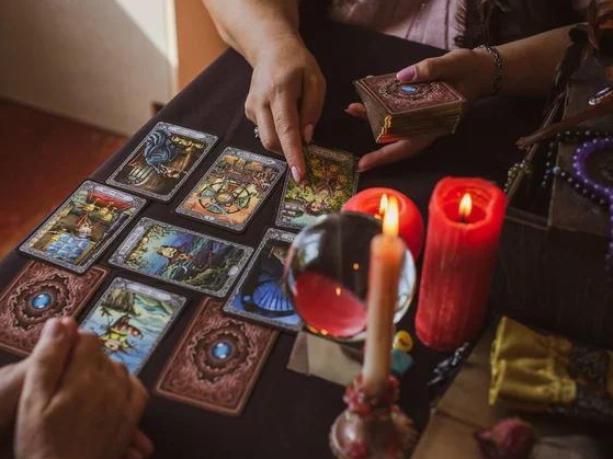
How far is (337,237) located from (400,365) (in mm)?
189

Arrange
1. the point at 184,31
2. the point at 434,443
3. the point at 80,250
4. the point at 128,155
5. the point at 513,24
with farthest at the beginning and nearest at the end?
the point at 184,31 → the point at 513,24 → the point at 128,155 → the point at 80,250 → the point at 434,443

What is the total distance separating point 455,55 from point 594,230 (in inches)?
20.4

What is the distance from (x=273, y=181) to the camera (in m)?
1.06

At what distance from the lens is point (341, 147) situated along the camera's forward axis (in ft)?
3.73

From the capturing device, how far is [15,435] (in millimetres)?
655

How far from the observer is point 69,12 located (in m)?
2.41

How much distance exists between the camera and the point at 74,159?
2512mm

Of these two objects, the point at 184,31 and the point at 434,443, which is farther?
the point at 184,31

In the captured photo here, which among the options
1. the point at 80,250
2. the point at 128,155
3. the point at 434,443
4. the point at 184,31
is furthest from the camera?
the point at 184,31

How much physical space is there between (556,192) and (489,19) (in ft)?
2.20

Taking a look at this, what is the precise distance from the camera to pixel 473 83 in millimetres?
1178

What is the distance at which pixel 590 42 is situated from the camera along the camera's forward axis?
1045mm

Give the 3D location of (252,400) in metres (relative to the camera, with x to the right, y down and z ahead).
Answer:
(-0.06, 0.20, 0.77)

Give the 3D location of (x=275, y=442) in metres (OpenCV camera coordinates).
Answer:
(-0.03, 0.24, 0.73)

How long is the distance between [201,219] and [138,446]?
38 cm

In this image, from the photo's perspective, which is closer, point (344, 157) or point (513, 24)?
point (344, 157)

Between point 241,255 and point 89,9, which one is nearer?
point 241,255

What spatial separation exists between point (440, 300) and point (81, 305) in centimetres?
46

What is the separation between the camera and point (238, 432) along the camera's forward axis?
0.74 m

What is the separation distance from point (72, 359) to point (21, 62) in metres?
2.28

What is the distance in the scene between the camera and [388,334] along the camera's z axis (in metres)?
0.62

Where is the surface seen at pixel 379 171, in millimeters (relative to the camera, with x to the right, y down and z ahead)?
(122, -96, 1091)
